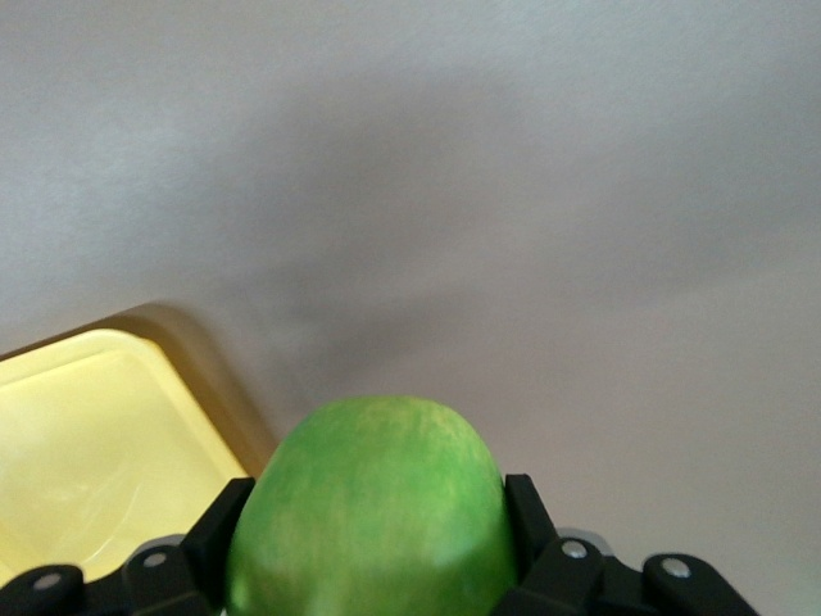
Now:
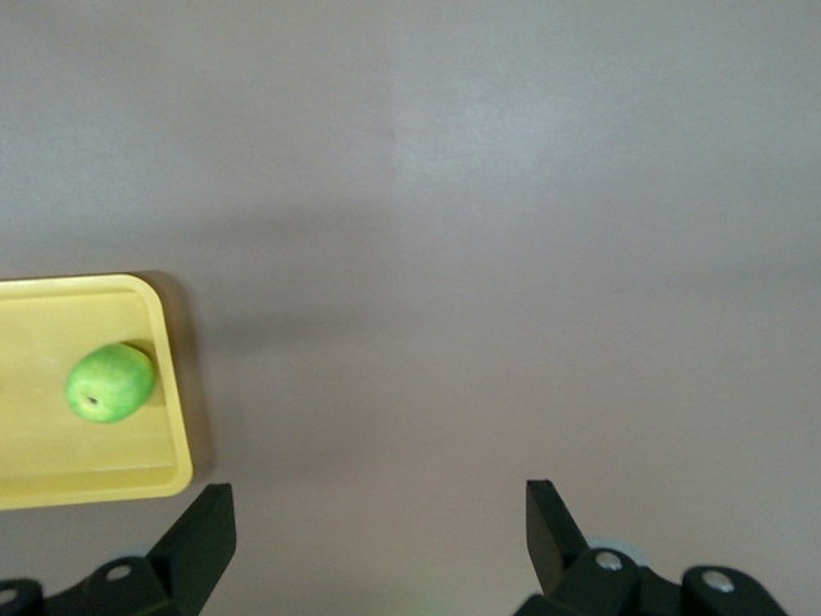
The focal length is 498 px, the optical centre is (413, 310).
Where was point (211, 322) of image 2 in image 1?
[253, 360]
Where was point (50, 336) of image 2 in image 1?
[60, 424]
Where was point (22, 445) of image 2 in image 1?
[98, 547]
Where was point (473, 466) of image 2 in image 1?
[726, 481]
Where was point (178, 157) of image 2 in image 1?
[93, 107]
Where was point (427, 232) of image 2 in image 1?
[583, 105]
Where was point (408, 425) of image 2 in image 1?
[604, 442]
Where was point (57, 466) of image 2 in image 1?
hidden
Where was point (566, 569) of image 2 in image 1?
on the gripper
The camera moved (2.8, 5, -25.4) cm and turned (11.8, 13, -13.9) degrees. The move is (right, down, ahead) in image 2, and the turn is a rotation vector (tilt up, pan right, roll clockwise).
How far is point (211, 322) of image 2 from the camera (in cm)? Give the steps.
In image 1: (253, 360)
Lens distortion: small
Without the rotation = (253, 360) rotated by (-11.8, -13, 13.9) degrees = (85, 417)
Parallax in x = 85 - 211 = -126 px
Pixels from centre = 85 - 413 = -328 px
Depth = (focal length * move right - pixels from centre * move ahead) / parallax = (498 * 2.8 - (-328) * (-25.4)) / (-126) = (1394.4 - 8331.2) / (-126) = -6936.8 / (-126) = 55.1 cm
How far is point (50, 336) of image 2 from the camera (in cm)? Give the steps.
In image 1: (60, 424)
Lens distortion: small
Without the rotation = (60, 424) rotated by (-11.8, -13, 13.9) degrees = (-217, 445)
Parallax in x = -217 - 50 = -267 px
Pixels from centre = -217 - 413 = -630 px
Depth = (focal length * move right - pixels from centre * move ahead) / parallax = (498 * 2.8 - (-630) * (-25.4)) / (-267) = (1394.4 - 16002) / (-267) = -14607.6 / (-267) = 54.7 cm
